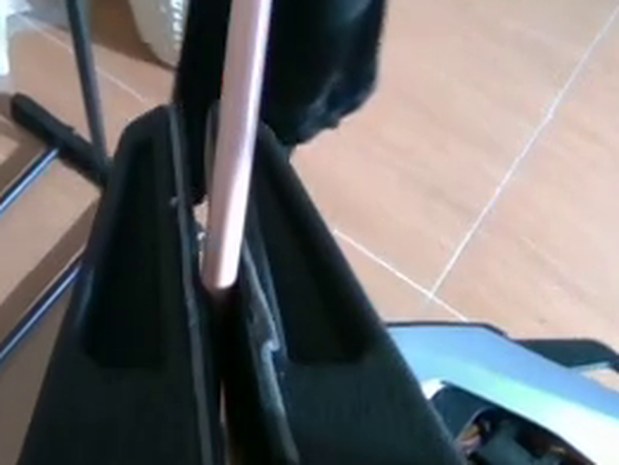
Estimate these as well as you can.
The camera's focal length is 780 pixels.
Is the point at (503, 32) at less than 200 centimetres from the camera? Yes.
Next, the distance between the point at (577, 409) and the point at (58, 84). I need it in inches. Best guess: 35.8 inches.
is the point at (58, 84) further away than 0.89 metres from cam Yes.
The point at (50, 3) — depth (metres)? The point at (50, 3) sits about 1.299 metres away.
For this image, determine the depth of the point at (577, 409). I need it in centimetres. Its depth is about 93.1 centimetres.
